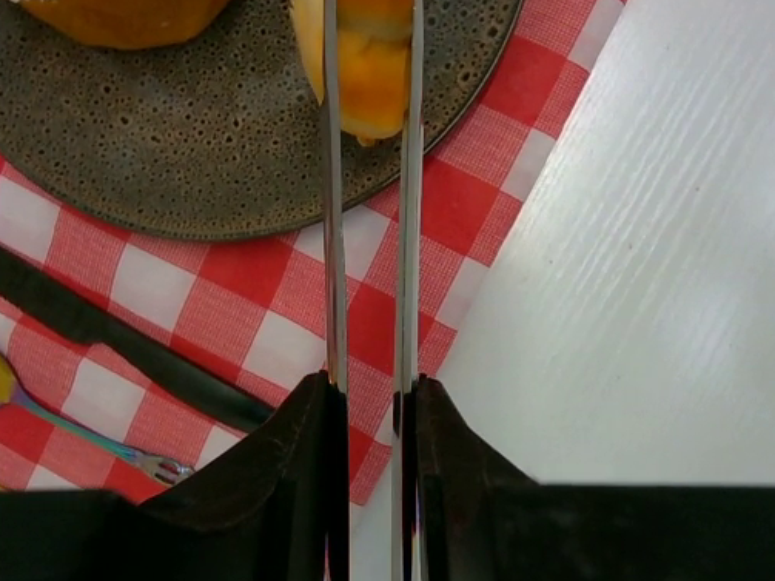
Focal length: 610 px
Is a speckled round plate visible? Yes.
